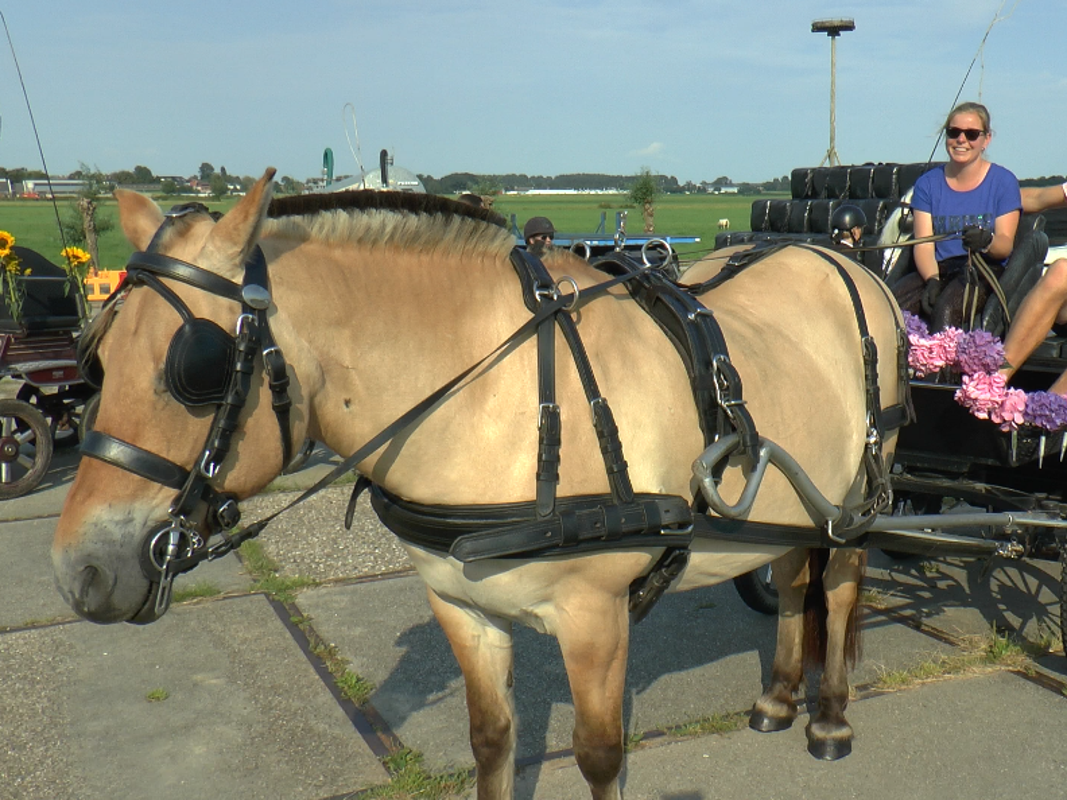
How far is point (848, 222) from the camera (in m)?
4.523
